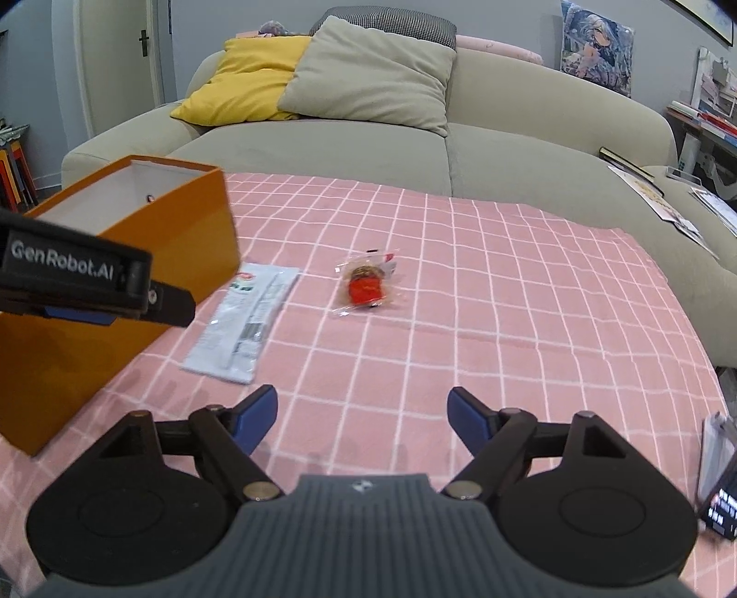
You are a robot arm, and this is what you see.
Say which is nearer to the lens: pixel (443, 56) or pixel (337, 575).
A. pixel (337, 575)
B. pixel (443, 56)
A
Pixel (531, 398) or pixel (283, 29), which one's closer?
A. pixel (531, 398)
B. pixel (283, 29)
A
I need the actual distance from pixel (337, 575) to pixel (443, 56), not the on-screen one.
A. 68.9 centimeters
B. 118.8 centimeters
B
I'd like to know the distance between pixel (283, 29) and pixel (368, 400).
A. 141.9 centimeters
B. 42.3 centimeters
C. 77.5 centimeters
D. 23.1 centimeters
A
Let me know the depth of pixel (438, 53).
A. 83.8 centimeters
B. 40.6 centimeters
A
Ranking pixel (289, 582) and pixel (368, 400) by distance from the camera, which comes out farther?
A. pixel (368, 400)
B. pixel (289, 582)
A
